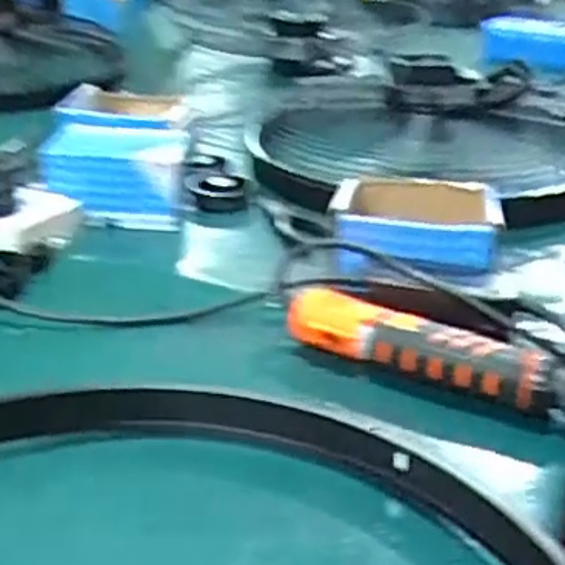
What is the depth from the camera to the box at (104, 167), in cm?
98.8
